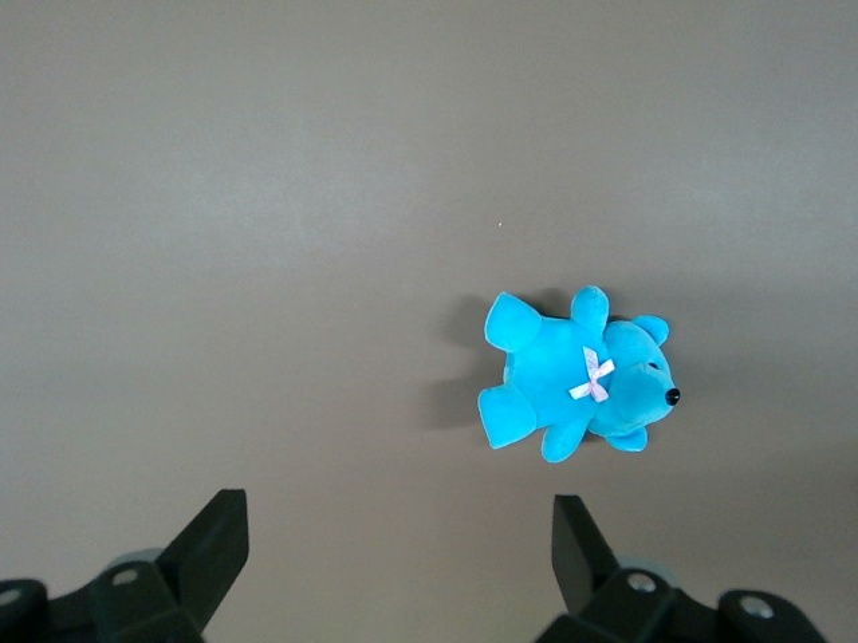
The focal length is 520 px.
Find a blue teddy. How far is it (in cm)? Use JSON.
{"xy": [579, 374], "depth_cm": 50.6}
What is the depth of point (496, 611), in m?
0.605
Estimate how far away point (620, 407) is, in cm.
50.6
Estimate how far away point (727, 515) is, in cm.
56.9
